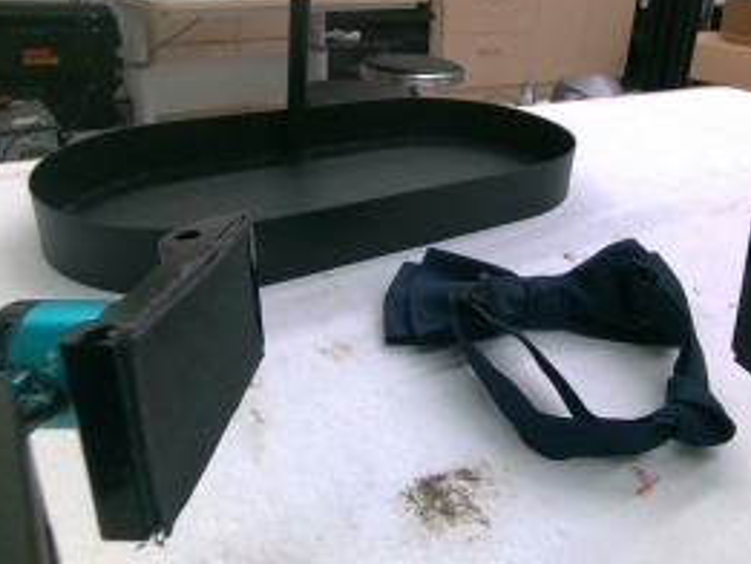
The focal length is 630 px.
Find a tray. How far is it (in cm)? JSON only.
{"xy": [372, 179], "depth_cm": 38.3}
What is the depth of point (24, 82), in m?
2.447
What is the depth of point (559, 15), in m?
3.469
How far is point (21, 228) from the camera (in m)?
0.301
